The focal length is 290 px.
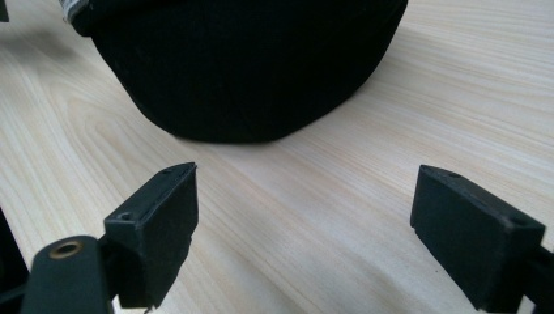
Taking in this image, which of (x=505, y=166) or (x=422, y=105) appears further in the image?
(x=422, y=105)

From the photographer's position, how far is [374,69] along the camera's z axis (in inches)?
7.60

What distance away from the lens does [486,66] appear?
7.89 inches

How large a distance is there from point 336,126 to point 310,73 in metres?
0.041

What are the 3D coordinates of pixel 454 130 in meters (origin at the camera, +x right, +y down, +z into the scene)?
(0.104, -0.016, 0.165)

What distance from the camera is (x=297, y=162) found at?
0.163 m

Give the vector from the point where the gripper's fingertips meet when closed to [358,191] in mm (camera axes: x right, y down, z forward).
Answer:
(33, 11, 33)

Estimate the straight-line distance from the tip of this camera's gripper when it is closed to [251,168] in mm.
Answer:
57

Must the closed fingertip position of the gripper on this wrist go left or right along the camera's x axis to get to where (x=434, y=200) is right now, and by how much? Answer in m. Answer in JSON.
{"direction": "right", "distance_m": 0.039}

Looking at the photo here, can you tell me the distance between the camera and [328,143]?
170 mm

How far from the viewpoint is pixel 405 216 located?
0.134 metres

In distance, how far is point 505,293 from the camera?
2.58 inches

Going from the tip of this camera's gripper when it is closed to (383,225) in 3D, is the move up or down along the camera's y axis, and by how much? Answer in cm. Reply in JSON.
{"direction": "down", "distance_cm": 2.6}

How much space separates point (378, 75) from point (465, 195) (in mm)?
154

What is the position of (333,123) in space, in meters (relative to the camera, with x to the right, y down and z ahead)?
(0.036, -0.021, 0.181)

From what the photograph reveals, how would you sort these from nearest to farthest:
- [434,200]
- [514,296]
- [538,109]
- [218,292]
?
1. [514,296]
2. [434,200]
3. [218,292]
4. [538,109]

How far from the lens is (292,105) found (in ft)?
0.529

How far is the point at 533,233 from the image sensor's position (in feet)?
0.199

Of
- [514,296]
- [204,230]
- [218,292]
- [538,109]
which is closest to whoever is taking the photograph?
[514,296]

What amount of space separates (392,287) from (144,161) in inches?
6.06

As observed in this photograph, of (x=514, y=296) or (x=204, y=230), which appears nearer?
(x=514, y=296)

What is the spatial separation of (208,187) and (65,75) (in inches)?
8.45

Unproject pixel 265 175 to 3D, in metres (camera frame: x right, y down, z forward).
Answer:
(-0.006, 0.011, 0.160)

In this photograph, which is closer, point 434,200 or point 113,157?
point 434,200

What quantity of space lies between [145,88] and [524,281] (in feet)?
0.535

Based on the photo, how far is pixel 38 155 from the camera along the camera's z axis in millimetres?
196

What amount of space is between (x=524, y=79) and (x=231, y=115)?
194 mm
